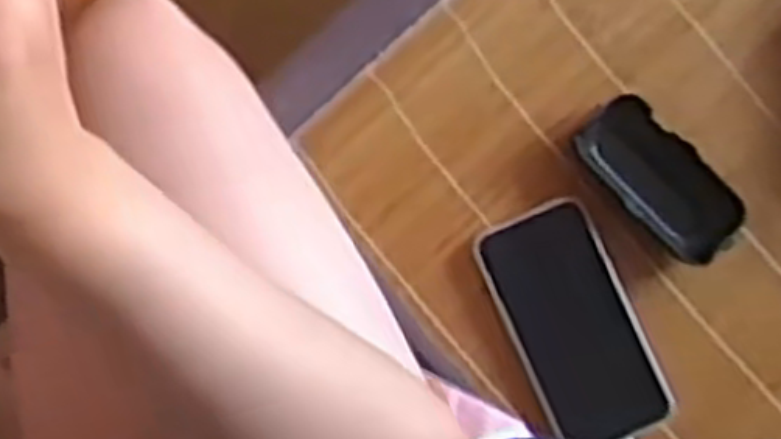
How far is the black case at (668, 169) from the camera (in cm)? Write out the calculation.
Endpoints: (594, 114), (726, 246)
Actual span ≈ 12.0 cm
Span in pixels = √((726 − 594)² + (246 − 114)²) = 187 px
Focal length ≈ 1200 px
Distance = focal length × actual span / span in pixels = 1200 × 12.0 / 187 = 77.0 cm
